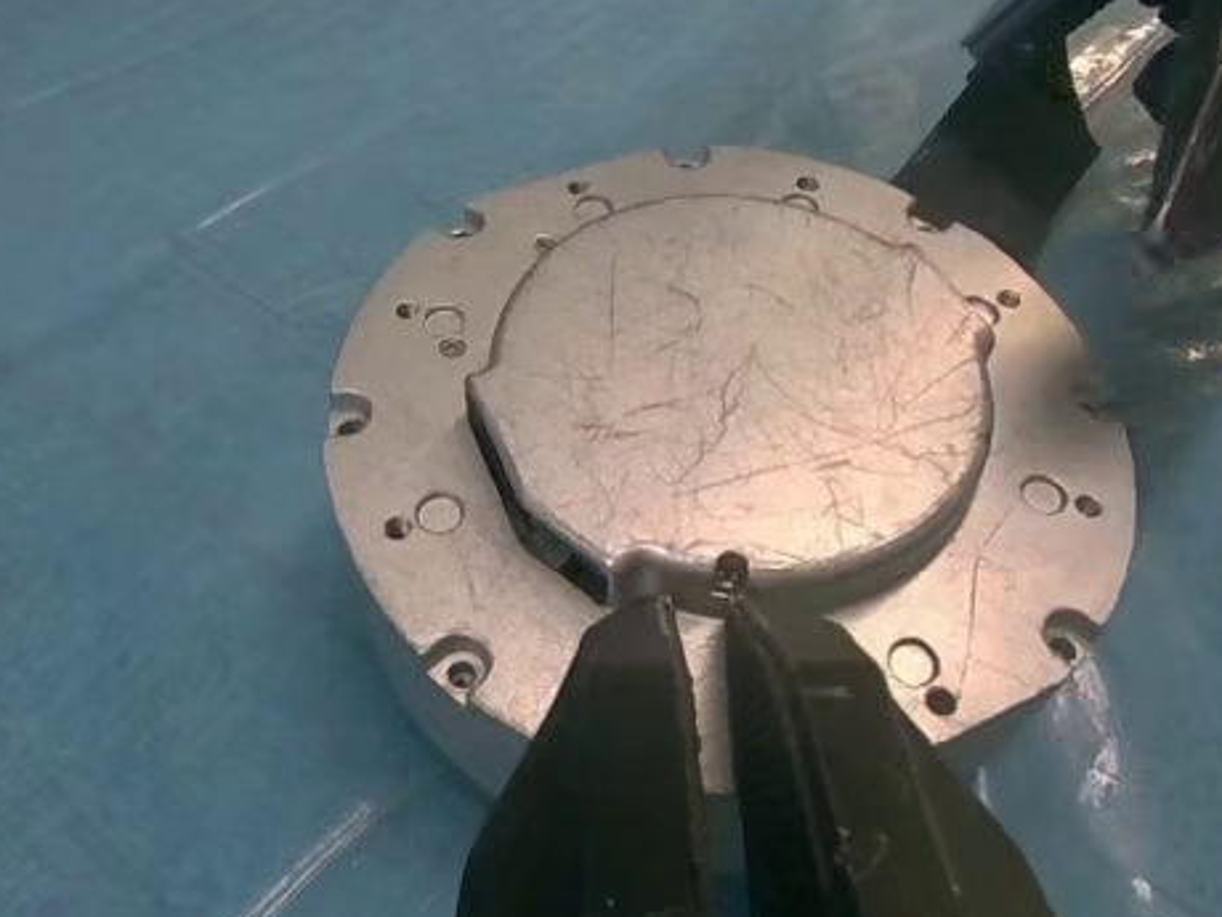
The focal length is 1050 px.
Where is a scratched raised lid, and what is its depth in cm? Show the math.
Location: (753, 413)
Edge pixels: (487, 364), (989, 410)
Size in the image = sqrt((989 - 487)**2 + (410 - 364)**2) = 504 px
Real size ~ 5.9 cm
Distance from the camera = focal length * real size / size in the image = 1050 * 5.9 / 504 = 12.3 cm
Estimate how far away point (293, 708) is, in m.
0.143
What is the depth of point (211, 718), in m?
0.141
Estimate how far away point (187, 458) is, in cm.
16.7
